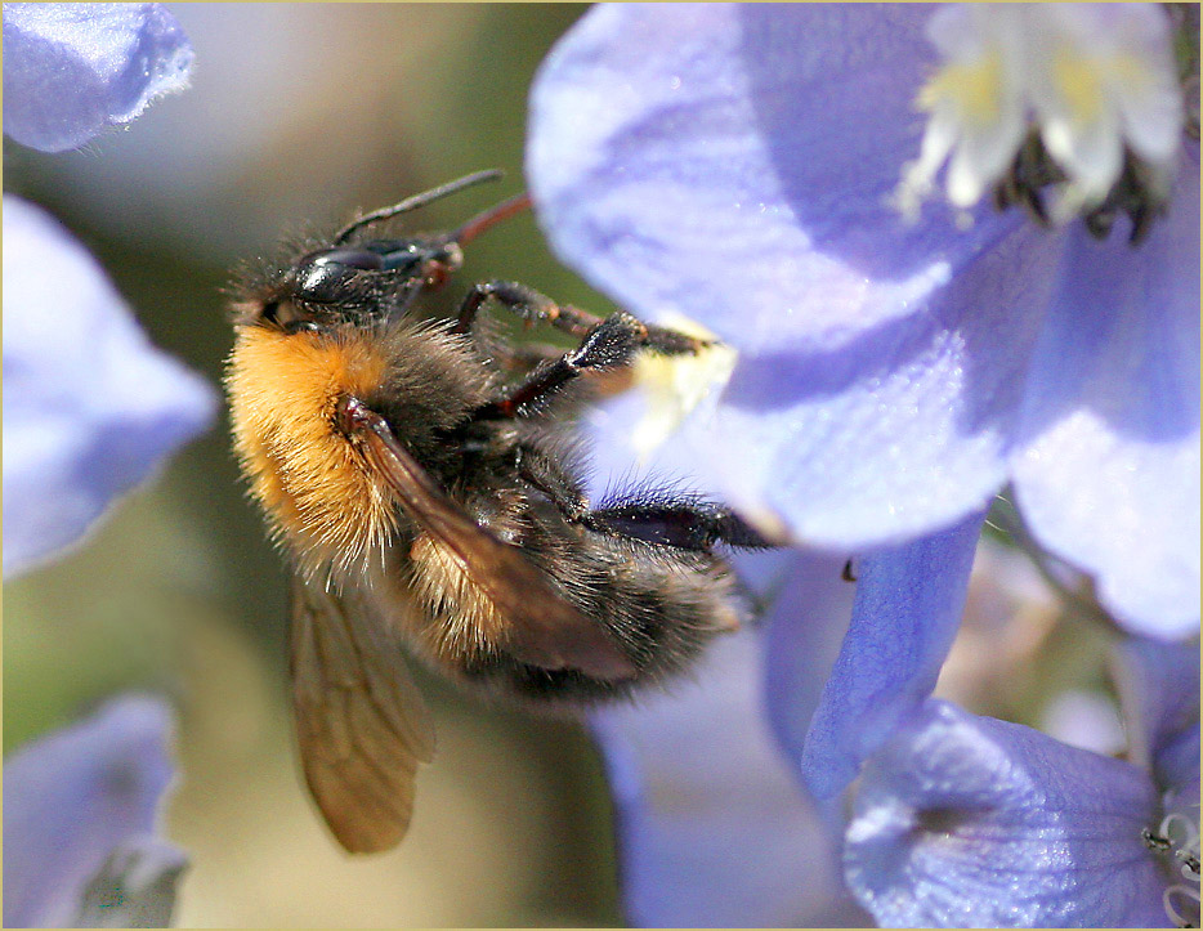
Input: Need depth of the flower petal near (886, 652) from the camera. Tell me briefly.
Output: Its depth is about 55 mm.
Input: Tell me the distance between the camera and the bumblebee near (447, 506). Tell me briefly.
Output: It's about 56 mm away.
